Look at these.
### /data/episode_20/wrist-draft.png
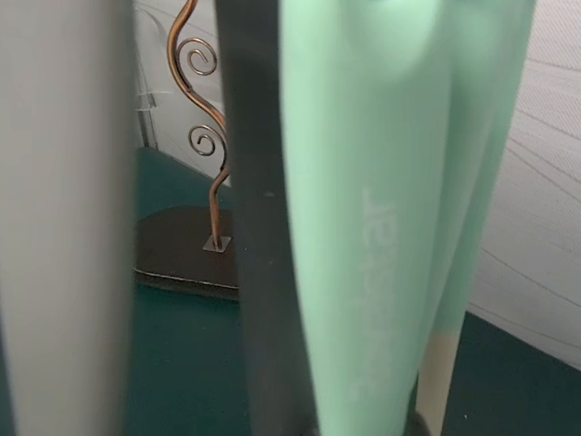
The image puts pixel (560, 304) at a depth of 479 mm.
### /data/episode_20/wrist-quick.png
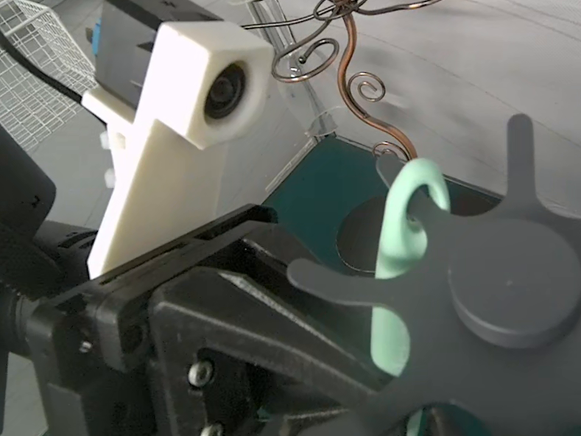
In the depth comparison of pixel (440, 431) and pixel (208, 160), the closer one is pixel (440, 431).
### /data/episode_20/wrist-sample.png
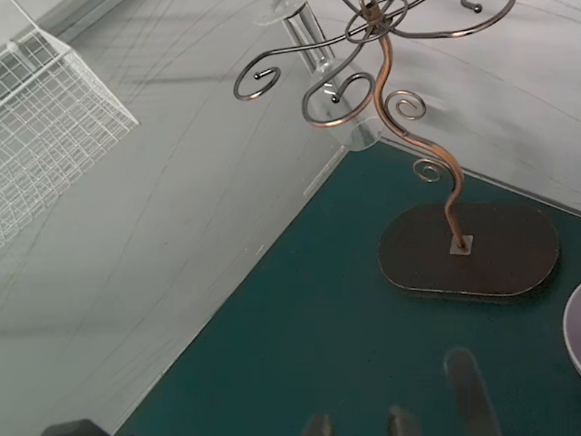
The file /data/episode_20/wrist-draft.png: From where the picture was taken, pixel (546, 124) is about 414 mm away.
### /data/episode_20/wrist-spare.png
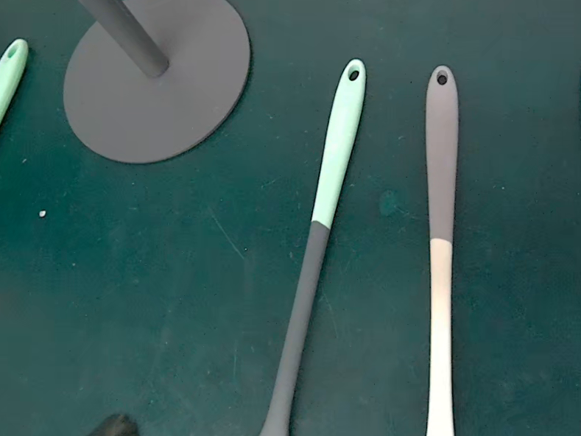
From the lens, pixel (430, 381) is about 263 mm away.
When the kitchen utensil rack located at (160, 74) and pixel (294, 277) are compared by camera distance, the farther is the kitchen utensil rack located at (160, 74).
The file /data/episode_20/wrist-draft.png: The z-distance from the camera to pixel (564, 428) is 439 mm.
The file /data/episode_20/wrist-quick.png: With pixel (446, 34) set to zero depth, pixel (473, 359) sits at -406 mm.
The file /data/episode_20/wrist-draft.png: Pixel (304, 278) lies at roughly 68 mm from the camera.
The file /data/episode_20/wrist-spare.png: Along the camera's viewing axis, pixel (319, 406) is 281 mm out.
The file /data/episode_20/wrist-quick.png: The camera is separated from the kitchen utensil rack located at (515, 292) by 107 mm.
